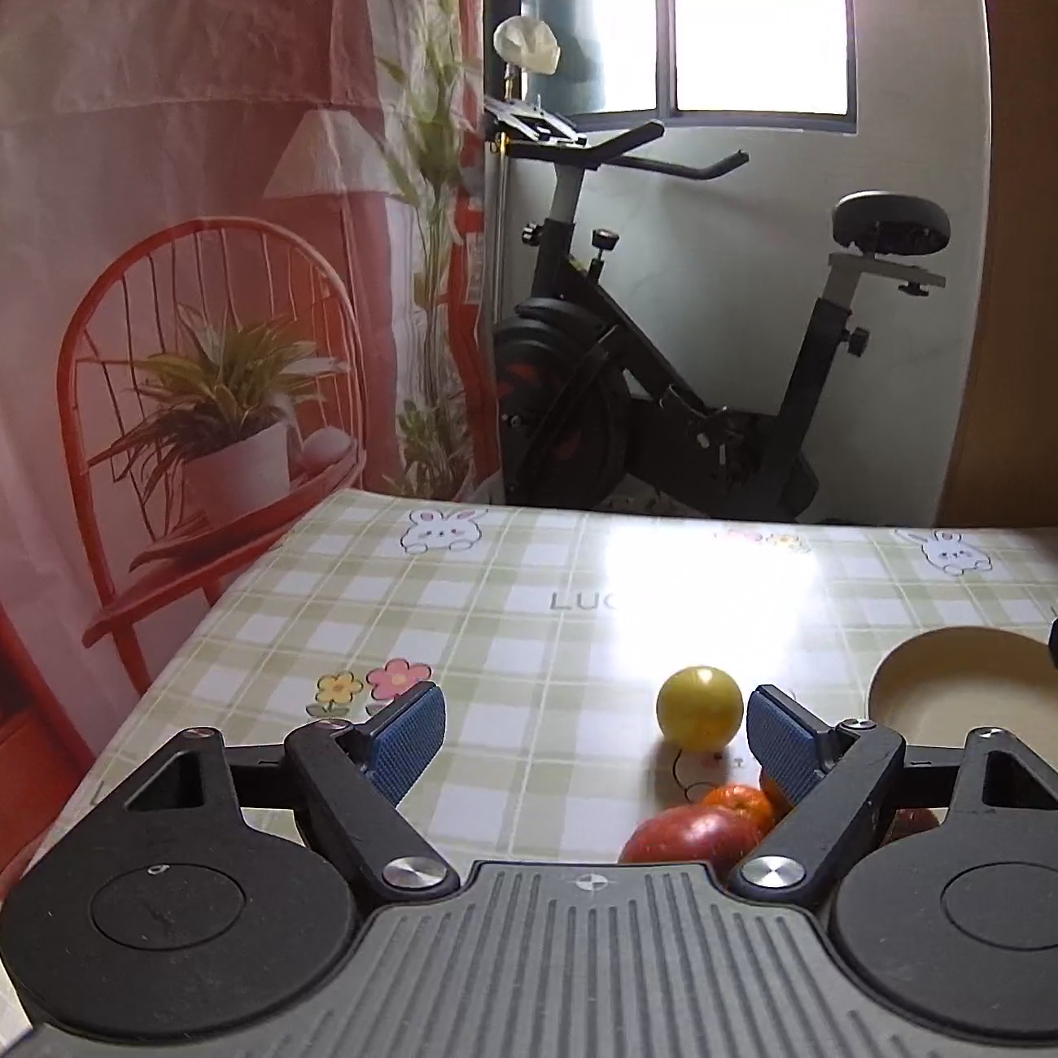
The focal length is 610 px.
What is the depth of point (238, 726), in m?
0.314
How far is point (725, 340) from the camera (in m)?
1.324
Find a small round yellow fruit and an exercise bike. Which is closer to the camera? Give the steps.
Small round yellow fruit: at (697, 706), depth ≈ 29.0 cm
Exercise bike: at (566, 354), depth ≈ 121.2 cm
Comparison: 29.0 < 121.2
Answer: small round yellow fruit
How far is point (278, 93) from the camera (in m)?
0.482
